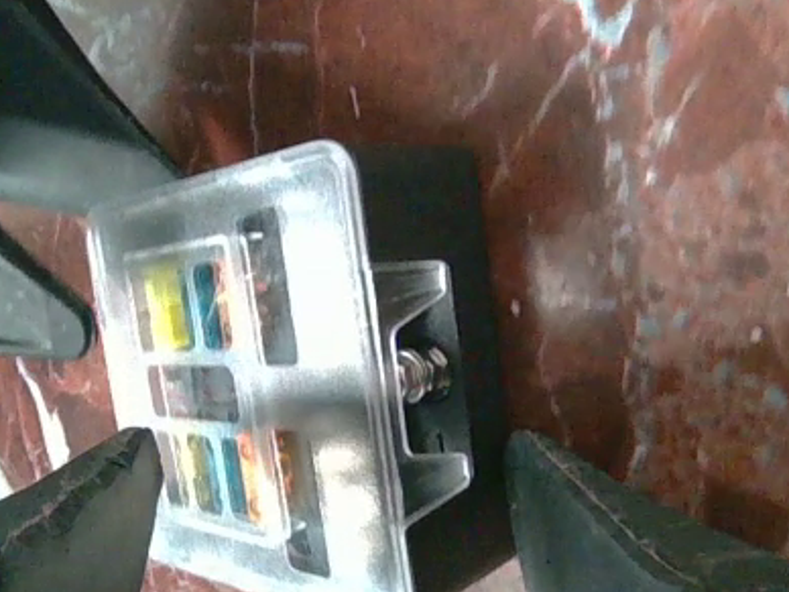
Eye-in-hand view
(1) How far does the hand have to reach forward to get level with the thin yellow fuse located at <161, 283>, in m? Just the number.
Solution: 0.030
(2) The thin yellow fuse located at <161, 283> sideways from the fingers: how far, in m?
Solution: 0.029 left
